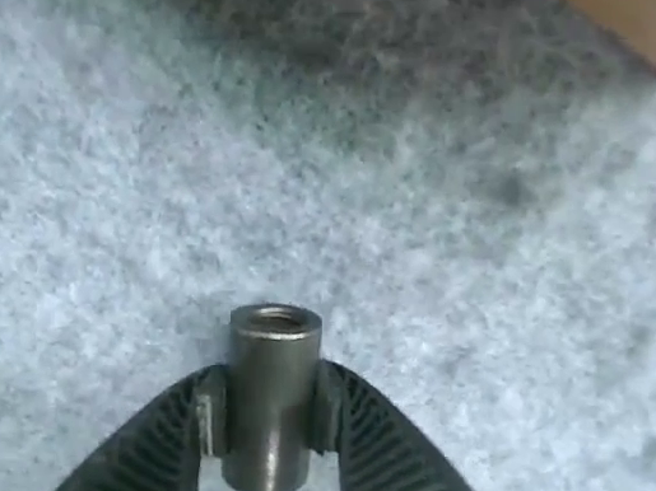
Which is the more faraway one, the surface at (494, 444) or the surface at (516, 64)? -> The farther one is the surface at (494, 444).
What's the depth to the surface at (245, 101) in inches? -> About 4.4 inches from the camera.
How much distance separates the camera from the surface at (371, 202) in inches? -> Depth: 4.7 inches.
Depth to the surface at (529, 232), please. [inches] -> Looks like 4.8 inches.
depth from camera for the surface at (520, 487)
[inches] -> It's about 5.4 inches away.
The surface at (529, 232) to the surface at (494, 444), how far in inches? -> It comes to 2.0 inches.
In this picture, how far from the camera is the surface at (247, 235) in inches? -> Close to 4.7 inches.
